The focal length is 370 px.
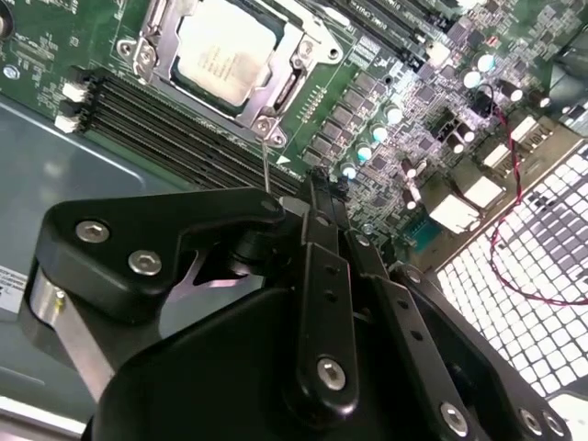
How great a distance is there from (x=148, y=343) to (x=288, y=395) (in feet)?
0.09

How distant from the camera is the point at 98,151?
8.62 inches

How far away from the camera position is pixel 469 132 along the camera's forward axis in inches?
7.61

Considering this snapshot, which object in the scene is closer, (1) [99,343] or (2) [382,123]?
(1) [99,343]

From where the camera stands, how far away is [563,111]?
181 millimetres

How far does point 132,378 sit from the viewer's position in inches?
2.14

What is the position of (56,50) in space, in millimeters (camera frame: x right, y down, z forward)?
(-127, -91, 193)

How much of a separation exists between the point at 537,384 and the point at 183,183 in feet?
0.68

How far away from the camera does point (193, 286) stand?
0.10 m

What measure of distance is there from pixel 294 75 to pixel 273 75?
11mm

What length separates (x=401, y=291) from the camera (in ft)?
0.32

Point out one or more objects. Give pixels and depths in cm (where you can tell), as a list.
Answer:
- thin upright wire lever (265,165)
- dull silver-grey square cpu (224,50): 18.1 cm
- thin silvery cpu cover (296,73): 18.9 cm

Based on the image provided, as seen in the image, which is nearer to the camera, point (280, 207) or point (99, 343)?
point (99, 343)

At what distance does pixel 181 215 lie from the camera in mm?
88

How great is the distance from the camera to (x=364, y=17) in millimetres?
175

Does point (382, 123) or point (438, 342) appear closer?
point (438, 342)

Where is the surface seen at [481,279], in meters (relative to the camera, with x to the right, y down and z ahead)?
(0.096, 0.031, 0.183)

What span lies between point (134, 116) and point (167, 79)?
3.3 cm
